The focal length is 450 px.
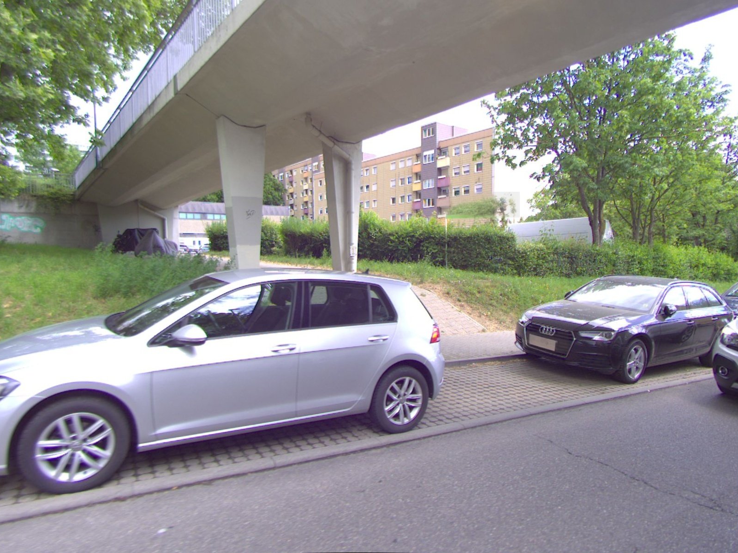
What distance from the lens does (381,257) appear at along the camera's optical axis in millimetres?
17510

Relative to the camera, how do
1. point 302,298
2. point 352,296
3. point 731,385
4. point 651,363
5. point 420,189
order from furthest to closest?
point 420,189 > point 651,363 > point 731,385 > point 352,296 > point 302,298

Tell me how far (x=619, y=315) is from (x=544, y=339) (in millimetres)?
1119

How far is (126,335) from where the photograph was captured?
10.2 feet

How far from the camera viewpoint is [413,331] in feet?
14.3

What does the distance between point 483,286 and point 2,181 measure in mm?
24088

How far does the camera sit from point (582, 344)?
6514 millimetres

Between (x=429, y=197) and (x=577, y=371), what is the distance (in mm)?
60058

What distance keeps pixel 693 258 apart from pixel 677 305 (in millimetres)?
18987

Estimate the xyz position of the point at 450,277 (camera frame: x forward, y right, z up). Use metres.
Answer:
(12.34, 2.21, -0.03)

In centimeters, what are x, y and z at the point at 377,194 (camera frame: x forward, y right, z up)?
(7487, 149, 1303)

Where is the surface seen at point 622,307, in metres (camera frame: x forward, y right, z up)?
(7.06, 3.91, -0.46)

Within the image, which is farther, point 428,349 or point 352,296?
point 352,296

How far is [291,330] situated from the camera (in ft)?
12.2

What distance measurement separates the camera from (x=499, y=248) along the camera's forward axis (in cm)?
1439

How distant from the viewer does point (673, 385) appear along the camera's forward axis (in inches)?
261

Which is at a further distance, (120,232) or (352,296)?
(120,232)

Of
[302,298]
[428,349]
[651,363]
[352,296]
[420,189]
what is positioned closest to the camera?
[302,298]

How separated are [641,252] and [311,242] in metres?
14.2

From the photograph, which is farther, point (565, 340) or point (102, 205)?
point (102, 205)

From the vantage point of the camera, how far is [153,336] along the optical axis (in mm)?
3220

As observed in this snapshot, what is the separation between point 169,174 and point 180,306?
60.4 ft

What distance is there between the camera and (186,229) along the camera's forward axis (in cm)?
6811
